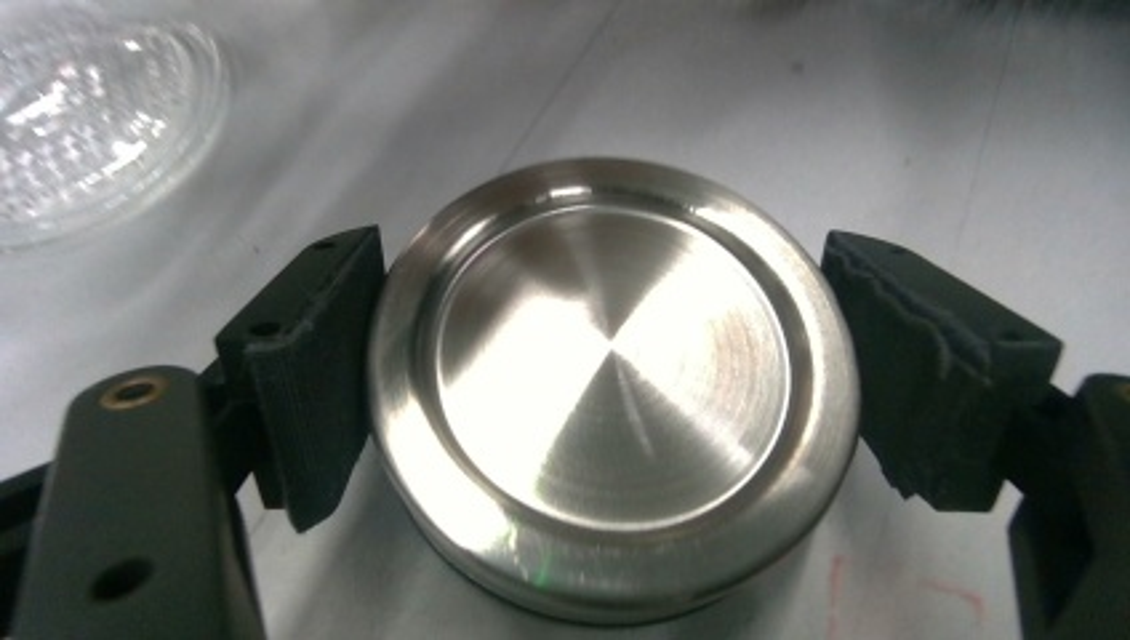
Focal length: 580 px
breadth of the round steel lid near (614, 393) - 6.5 centimetres
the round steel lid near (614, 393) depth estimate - 7.8 centimetres
